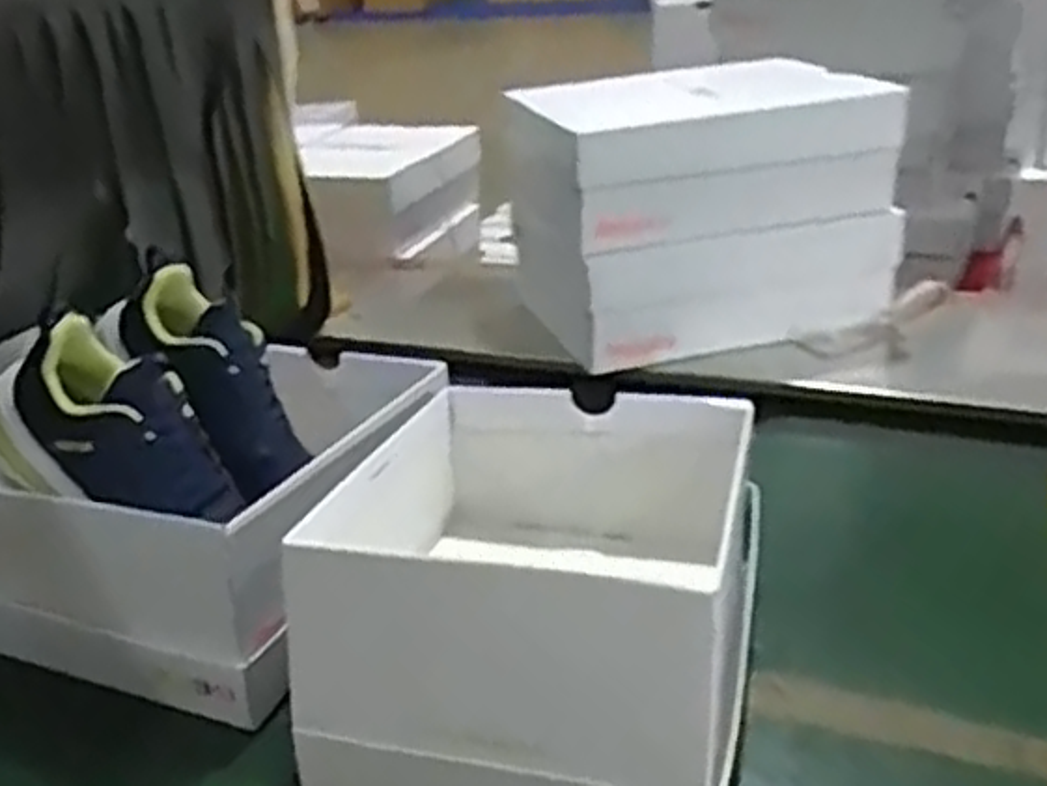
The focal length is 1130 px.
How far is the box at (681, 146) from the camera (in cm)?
108.4
